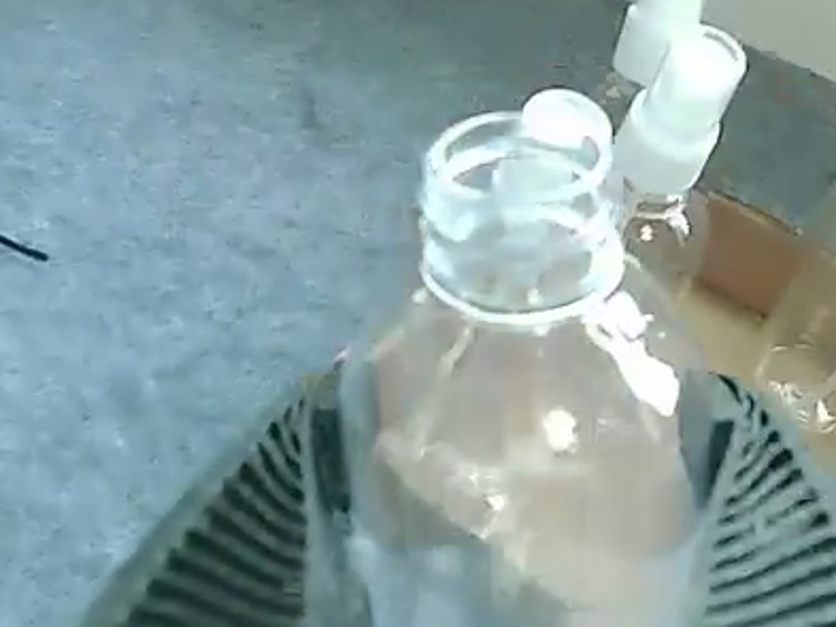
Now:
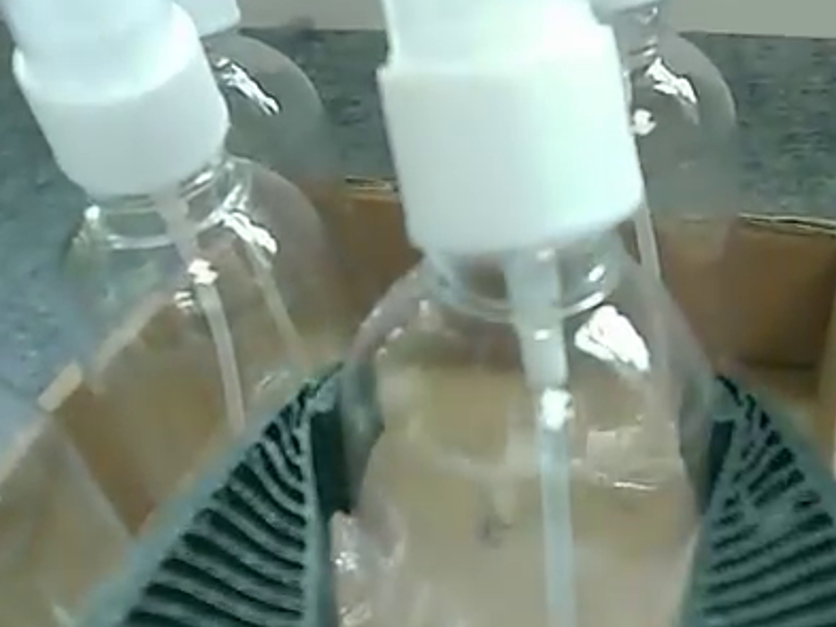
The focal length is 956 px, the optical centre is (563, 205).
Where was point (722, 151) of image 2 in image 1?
out of view
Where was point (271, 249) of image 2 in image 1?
[685, 232]
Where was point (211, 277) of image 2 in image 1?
[652, 239]
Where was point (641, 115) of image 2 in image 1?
out of view
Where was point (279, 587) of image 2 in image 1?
on the gripper
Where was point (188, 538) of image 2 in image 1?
on the gripper
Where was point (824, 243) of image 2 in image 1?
out of view
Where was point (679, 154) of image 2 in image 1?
out of view
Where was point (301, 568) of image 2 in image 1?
on the gripper
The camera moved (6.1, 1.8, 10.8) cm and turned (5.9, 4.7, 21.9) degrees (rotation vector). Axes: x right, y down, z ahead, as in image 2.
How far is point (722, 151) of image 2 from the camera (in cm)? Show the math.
Match in image 1: out of view, so can't triangulate
Depth ≈ 16.8 cm
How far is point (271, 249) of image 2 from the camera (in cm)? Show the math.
Match in image 1: (685, 232)
Lens distortion: small
With the camera's turn undone = (685, 232) rotated by (-5.9, -4.7, -21.9) degrees = (628, 295)
Parallax in x = 628 - 271 = 357 px
Pixels from centre = 628 - 563 = 65 px
Depth = (focal length · move right - pixels from centre · move ahead) / parallax = (956 · 6.1 - 65 · 10.8) / 357 = (5831.6 - 702) / 357 = 5129.6 / 357 = 14.4 cm
